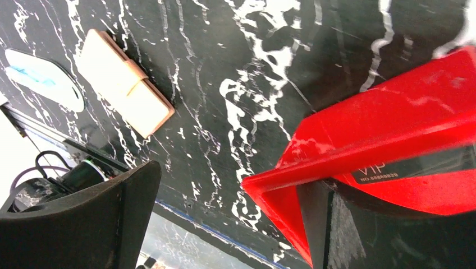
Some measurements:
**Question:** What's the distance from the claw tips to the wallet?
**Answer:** 0.165 meters

